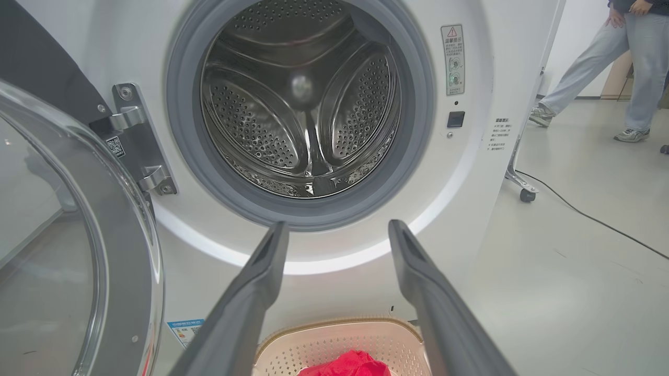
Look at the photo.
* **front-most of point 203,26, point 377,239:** Point 203,26.
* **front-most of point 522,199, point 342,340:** Point 342,340.
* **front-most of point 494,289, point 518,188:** Point 494,289.
